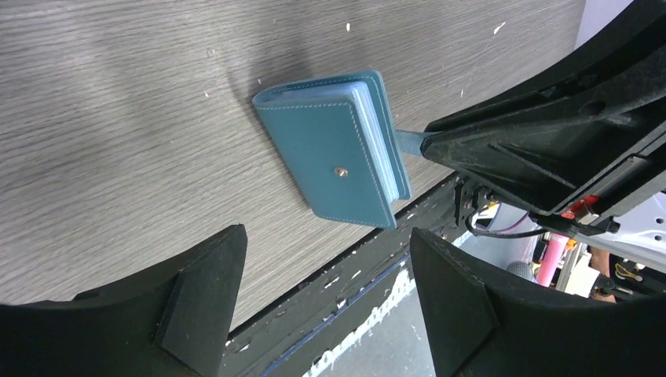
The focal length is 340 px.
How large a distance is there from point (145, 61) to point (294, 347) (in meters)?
0.267

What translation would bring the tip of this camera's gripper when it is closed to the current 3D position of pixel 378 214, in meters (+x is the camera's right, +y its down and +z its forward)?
(0.033, -0.002, 0.076)

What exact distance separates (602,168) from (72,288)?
0.903 ft

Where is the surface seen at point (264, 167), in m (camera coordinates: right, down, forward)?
(-0.047, -0.015, 0.232)

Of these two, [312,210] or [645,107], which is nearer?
[645,107]

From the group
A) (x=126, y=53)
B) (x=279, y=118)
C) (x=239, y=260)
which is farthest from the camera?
(x=279, y=118)

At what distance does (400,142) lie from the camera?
205 millimetres

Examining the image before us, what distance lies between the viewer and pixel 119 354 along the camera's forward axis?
62 mm

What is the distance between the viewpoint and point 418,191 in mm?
380

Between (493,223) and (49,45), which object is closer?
(49,45)

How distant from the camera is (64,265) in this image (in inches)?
6.76

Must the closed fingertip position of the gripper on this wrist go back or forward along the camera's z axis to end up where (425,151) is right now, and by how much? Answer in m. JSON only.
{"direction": "forward", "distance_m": 0.043}

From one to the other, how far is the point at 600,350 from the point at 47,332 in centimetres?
8.0

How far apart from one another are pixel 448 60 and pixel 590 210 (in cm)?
21.0

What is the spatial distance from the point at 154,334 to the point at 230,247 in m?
0.055

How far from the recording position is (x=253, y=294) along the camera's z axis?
0.868 ft

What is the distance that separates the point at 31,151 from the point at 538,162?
0.244m

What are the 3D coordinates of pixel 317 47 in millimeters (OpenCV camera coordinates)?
(-10, -96, 230)

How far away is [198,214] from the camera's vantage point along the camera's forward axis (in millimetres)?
211

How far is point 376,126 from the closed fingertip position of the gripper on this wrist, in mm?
73

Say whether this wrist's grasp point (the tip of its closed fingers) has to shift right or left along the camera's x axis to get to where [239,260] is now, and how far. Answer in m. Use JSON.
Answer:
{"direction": "left", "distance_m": 0.035}

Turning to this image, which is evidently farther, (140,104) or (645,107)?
(140,104)

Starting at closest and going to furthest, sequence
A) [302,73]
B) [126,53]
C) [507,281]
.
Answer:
[507,281] → [126,53] → [302,73]

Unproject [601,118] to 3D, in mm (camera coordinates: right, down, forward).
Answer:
(117, -31, 147)

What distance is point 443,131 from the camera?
192 millimetres

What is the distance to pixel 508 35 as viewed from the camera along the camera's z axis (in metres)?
0.400

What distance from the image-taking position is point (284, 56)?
21.5 cm
